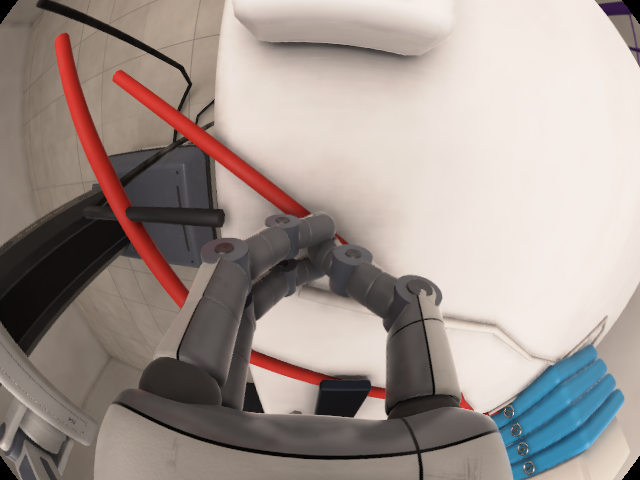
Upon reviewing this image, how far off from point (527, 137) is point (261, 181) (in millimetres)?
176

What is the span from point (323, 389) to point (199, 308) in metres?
0.204

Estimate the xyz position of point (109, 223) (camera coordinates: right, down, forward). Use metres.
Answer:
(-0.752, -0.059, 0.589)

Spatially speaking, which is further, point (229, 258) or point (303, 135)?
point (303, 135)

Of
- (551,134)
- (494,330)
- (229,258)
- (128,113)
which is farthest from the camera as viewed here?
(128,113)

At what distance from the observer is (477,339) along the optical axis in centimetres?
19.6

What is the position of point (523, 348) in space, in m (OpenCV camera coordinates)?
(0.299, 0.159, 0.221)

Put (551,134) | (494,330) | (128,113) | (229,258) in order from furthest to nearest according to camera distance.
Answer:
(128,113)
(494,330)
(551,134)
(229,258)

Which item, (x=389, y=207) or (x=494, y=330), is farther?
(x=494, y=330)

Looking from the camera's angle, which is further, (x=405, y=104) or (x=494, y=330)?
(x=494, y=330)

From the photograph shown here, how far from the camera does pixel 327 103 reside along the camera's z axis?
4.11 inches

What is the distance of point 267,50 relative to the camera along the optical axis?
0.090 meters

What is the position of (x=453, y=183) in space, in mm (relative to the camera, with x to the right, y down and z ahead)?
(81, -34, 122)

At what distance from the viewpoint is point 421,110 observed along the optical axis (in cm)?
10.3

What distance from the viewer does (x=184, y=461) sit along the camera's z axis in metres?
0.017

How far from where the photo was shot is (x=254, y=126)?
0.361 ft

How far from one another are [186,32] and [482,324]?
1238 mm

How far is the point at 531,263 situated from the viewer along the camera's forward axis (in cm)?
14.9

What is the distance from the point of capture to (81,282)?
1.489 ft

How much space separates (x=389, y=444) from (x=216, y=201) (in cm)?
87.8

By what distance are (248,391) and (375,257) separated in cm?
203.4

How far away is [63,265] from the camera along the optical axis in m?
0.380

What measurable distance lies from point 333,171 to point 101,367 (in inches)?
138.64
